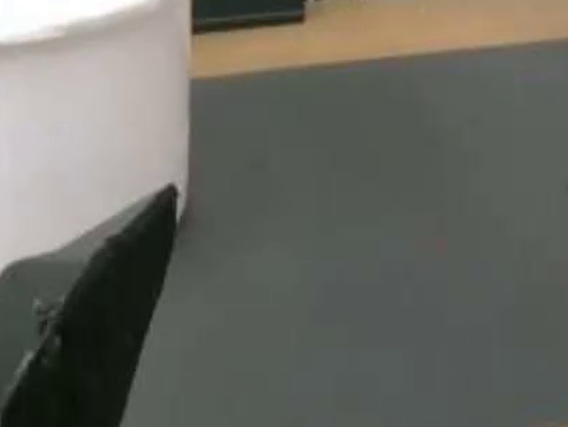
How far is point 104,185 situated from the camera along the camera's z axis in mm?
301

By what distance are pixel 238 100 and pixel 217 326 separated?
252 mm

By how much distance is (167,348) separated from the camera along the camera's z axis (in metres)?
0.276

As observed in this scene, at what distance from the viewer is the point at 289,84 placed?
1.766 ft

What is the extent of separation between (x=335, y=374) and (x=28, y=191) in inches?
5.15

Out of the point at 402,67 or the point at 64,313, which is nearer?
the point at 64,313

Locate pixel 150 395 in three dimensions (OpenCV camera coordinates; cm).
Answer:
(-4.7, 5.0, 25.4)

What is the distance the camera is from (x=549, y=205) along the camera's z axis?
1.108 feet

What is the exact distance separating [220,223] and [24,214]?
104 millimetres

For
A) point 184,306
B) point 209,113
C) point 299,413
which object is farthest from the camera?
point 209,113

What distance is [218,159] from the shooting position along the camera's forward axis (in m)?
0.427

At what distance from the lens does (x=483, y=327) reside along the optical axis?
10.36 inches

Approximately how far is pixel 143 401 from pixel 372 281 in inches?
4.14

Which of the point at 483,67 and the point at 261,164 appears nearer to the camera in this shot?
the point at 261,164

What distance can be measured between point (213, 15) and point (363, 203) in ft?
1.312

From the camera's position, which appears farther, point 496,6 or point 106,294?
point 496,6

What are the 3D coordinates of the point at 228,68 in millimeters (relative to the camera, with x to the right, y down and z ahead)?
(-45, -93, 594)

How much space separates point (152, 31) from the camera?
0.298 metres

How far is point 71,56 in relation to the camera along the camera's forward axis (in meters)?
0.269

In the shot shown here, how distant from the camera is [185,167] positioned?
358 mm

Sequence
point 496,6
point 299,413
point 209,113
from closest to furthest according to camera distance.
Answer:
point 299,413, point 209,113, point 496,6

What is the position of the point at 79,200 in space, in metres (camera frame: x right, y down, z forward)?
(-0.083, -0.004, 0.294)

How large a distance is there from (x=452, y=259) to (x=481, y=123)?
0.505 feet
